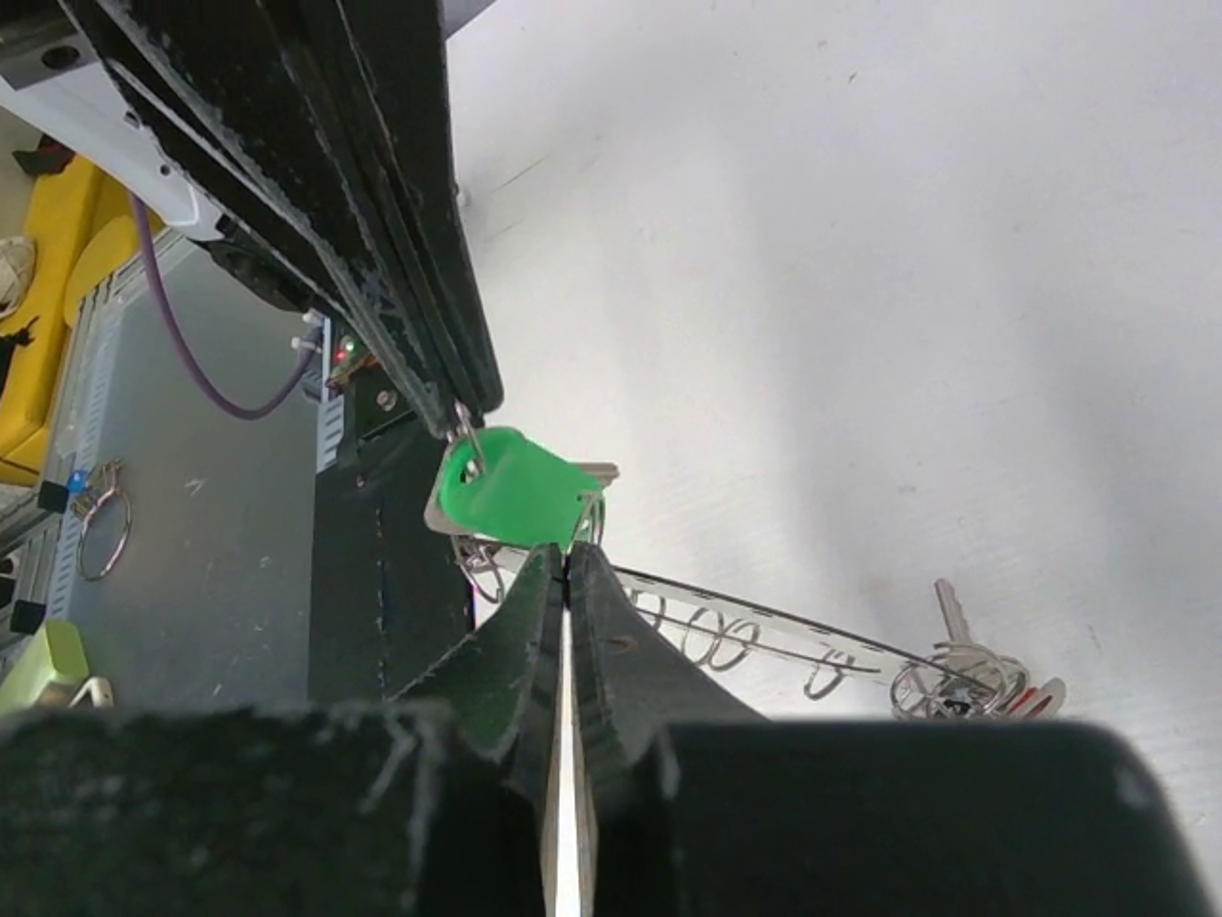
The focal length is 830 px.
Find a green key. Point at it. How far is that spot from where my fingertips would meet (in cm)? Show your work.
Where the fingertips would meet: at (568, 564), depth ≈ 14.9 cm
Green key: at (522, 501), depth ≈ 16.2 cm
Forward = object depth - fingertip depth = 16.2 - 14.9 = 1.3 cm
Right of the fingertips ≈ -0.9 cm
Down from the fingertips ≈ -1.1 cm
Total distance = sqrt(forward^2 + right^2 + down^2) = sqrt(1.3^2 + (-0.9)^2 + (-1.1)^2) = 1.9 cm
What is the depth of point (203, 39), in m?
0.102
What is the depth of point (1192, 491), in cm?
27.7
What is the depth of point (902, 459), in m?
0.339
